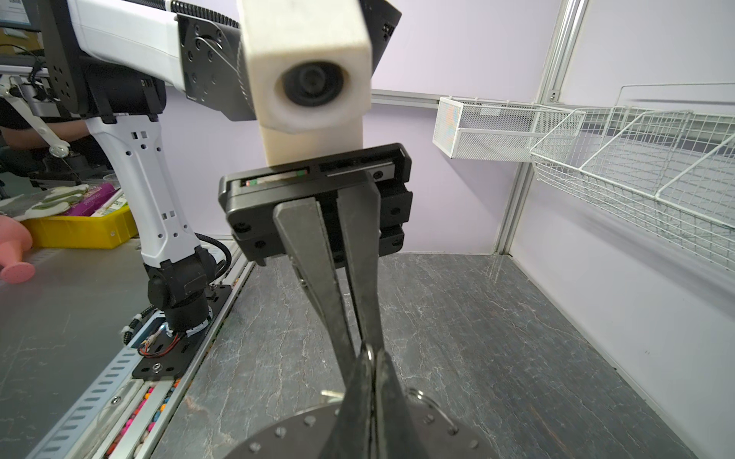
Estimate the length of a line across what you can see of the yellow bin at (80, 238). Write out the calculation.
True size ≈ 7.9 cm
Edge pixels: (78, 216), (82, 248)
Size in pixels = √((82 - 78)² + (248 - 216)²) = 32 px
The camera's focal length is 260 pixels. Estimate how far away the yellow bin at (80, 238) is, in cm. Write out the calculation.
Depth = focal length × true size / size in pixels = 260 × 7.9 / 32 = 64.2 cm
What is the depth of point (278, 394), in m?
0.382
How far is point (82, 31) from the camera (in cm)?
24.8
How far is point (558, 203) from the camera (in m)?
0.628
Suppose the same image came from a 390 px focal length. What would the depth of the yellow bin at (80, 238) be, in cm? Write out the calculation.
Depth = focal length × true size / size in pixels = 390 × 7.9 / 32 = 96.3 cm
